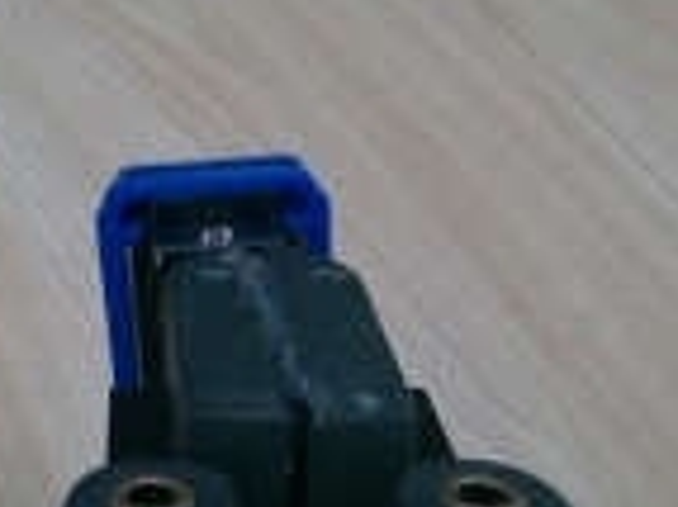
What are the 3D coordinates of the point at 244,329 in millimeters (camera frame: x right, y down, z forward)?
(-9, 7, 90)

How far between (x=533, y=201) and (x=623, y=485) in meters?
0.09

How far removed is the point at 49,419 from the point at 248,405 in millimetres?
167

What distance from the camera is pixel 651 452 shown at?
238 millimetres

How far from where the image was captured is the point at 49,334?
0.819ft

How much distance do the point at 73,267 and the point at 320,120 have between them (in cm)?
9.0

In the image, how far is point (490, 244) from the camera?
280mm

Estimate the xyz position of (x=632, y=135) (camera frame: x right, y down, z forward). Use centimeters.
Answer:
(8.3, -3.4, 31.6)

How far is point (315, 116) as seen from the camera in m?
0.32

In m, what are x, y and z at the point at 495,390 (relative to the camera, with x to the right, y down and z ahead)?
(0.035, 0.032, 0.247)

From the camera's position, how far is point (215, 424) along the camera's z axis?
7.7 cm

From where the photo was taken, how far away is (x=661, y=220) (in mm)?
290

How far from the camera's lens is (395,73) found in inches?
13.08

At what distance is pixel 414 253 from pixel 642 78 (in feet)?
0.35

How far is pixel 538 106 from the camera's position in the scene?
32.3 cm

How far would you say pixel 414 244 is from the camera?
10.97 inches

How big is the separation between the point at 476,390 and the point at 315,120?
105mm

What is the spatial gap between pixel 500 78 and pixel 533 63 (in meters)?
0.01
